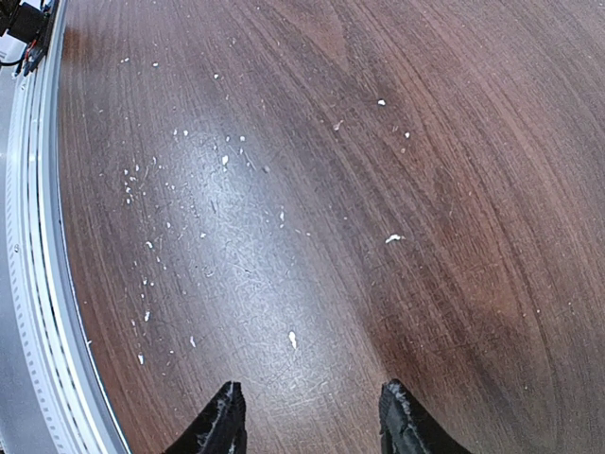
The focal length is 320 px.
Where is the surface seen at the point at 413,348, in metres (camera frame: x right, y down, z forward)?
(0.048, 0.055, 0.131)

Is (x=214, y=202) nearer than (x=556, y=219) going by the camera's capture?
No

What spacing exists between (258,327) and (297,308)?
0.024 m

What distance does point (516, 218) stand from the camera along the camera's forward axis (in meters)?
0.121

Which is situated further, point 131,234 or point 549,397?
point 131,234

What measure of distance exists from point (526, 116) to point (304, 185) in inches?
4.56

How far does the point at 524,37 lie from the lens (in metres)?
0.124

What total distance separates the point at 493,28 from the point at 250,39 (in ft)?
0.484

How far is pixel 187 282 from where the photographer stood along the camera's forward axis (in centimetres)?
17.6

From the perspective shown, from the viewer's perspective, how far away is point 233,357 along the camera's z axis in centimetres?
16.1

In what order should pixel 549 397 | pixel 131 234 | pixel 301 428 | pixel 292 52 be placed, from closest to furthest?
pixel 549 397 < pixel 301 428 < pixel 292 52 < pixel 131 234

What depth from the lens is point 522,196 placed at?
0.121m

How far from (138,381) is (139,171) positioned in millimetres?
148

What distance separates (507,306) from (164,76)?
259 mm

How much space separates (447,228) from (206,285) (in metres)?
0.128

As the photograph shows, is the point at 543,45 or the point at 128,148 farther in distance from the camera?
the point at 128,148

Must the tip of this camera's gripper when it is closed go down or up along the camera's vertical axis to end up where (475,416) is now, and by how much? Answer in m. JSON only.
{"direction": "down", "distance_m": 0.034}

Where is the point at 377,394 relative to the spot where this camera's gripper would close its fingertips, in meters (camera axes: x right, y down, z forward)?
(0.031, 0.025, 0.042)

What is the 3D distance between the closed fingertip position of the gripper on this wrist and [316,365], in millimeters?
55

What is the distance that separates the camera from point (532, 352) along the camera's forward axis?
11.1 centimetres

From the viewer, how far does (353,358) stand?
0.459 feet

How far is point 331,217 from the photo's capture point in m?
0.151

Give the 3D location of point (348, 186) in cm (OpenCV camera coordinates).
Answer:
(1.9, -1.8, 15.0)

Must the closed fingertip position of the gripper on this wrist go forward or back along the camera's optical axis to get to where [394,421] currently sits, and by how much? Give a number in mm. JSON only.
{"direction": "back", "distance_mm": 18}

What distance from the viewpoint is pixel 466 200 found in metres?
0.130

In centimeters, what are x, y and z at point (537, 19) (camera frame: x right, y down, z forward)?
(12.9, -11.5, 12.1)

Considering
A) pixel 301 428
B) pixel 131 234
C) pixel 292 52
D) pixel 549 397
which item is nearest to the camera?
pixel 549 397
